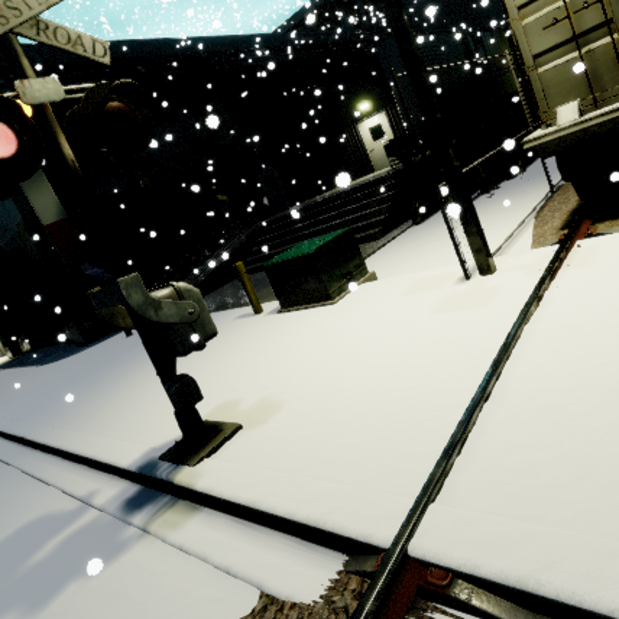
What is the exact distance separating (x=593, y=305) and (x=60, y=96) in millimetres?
5391

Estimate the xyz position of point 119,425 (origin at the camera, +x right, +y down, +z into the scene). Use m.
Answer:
(-2.77, 1.66, 6.57)

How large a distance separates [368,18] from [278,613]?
3979 centimetres

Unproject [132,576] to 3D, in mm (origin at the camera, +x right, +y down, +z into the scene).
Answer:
(-1459, 2150, 3811)

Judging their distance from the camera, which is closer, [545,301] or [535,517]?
[535,517]

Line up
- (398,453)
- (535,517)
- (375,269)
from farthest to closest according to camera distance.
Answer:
(375,269)
(398,453)
(535,517)

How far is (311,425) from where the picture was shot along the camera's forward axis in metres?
4.46

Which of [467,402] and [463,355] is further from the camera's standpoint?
[463,355]

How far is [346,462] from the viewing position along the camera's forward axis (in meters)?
3.74

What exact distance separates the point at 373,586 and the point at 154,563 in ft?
7.32

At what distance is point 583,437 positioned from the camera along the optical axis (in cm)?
308

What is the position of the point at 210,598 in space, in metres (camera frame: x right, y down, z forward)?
(-0.70, 1.98, 3.30)

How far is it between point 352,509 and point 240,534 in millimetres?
1059

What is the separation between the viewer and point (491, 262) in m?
6.54

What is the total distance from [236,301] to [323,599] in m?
10.3

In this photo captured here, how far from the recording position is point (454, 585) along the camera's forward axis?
2564 millimetres

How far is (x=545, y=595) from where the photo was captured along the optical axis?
7.43 ft

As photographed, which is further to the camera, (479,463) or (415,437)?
(415,437)

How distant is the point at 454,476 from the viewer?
3.16 meters

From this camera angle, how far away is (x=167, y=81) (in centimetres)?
1848

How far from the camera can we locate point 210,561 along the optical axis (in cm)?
356

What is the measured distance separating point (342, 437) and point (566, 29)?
6.40 meters

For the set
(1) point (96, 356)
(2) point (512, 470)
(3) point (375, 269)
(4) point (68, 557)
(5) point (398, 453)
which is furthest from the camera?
(1) point (96, 356)
